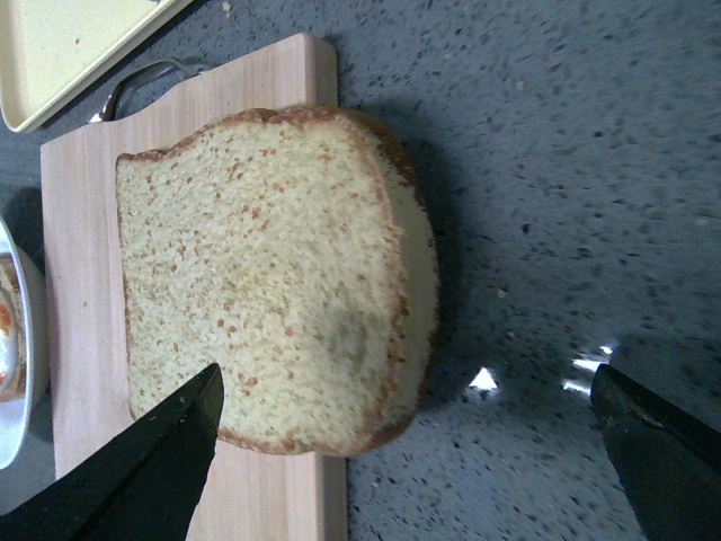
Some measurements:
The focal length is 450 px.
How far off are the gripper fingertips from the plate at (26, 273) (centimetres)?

28.1 centimeters

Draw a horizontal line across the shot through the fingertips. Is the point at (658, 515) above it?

no

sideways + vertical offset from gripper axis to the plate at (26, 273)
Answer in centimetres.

21.7 centimeters left, then 6.8 centimeters down

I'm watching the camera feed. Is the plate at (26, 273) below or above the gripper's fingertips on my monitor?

above

